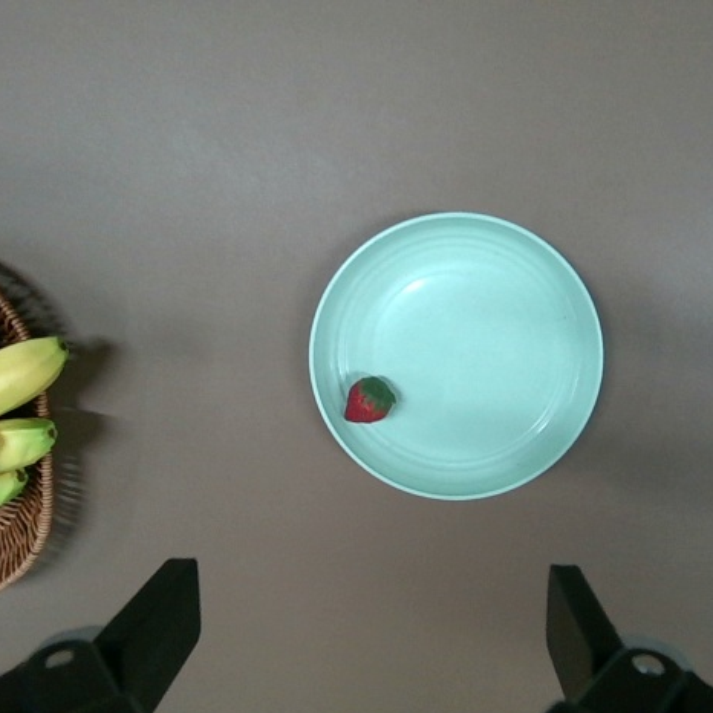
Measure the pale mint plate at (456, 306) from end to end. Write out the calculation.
True span ≈ 19.8 cm
Endpoints: (309, 356), (602, 356)
Apparent span = 602 − 309 = 293 px
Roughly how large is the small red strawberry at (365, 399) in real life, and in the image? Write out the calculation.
True span ≈ 3.3 cm
Endpoints: (348, 399), (395, 399)
Apparent span = 395 − 348 = 47 px
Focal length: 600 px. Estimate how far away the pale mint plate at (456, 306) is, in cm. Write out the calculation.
Distance from the camera = focal length × true span / apparent span = 600 × 19.8 / 293 = 40.5 cm
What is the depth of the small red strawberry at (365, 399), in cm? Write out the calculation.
Distance from the camera = focal length × true span / apparent span = 600 × 3.3 / 47 = 42.1 cm
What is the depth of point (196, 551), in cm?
47.8
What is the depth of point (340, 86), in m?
0.392
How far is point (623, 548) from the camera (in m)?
0.448
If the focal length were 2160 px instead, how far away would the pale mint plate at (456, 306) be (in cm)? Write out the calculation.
Distance from the camera = focal length × true span / apparent span = 2160 × 19.8 / 293 = 146.0 cm
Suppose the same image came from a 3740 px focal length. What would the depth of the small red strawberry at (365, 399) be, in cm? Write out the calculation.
Distance from the camera = focal length × true span / apparent span = 3740 × 3.3 / 47 = 262.6 cm
